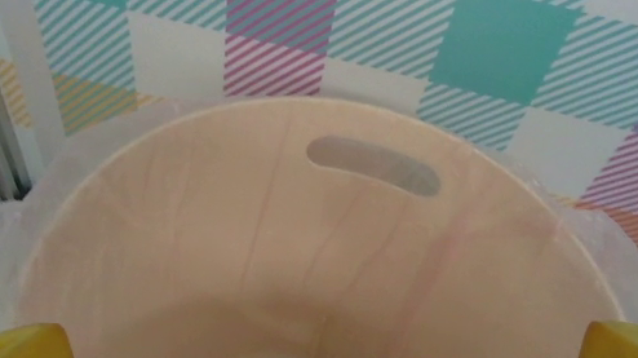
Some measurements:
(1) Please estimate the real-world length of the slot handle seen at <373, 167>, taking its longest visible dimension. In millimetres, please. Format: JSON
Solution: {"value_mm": 86}
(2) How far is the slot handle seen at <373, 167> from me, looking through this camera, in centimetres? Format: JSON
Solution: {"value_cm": 33.7}
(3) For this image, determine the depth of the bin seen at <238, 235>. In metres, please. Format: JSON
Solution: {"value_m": 0.358}
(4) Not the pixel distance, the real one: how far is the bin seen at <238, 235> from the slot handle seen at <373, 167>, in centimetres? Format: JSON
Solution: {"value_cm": 10.7}
